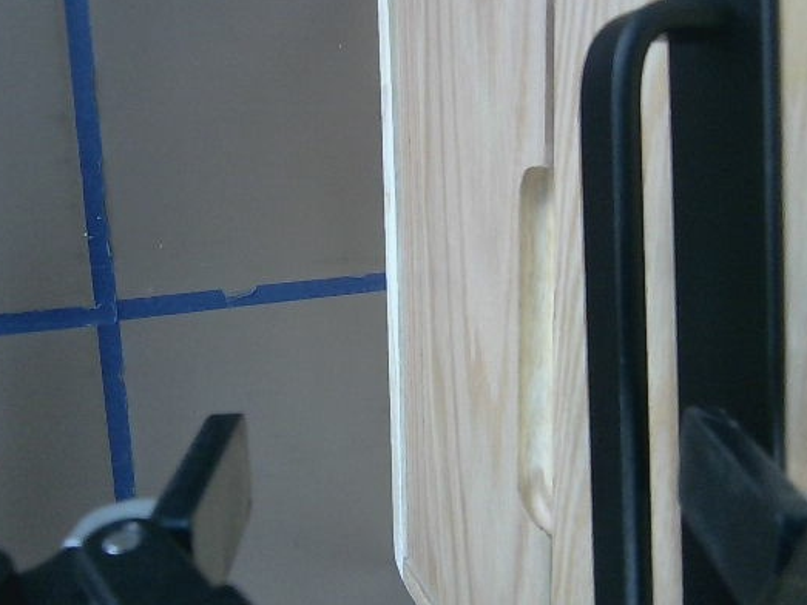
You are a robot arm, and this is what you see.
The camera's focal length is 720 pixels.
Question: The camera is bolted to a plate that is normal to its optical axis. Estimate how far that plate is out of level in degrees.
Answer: 22 degrees

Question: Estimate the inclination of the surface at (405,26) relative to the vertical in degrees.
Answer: 2 degrees

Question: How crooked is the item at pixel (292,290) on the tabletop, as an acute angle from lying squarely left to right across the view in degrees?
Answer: 3 degrees

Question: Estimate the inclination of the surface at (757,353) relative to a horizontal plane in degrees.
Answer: 83 degrees

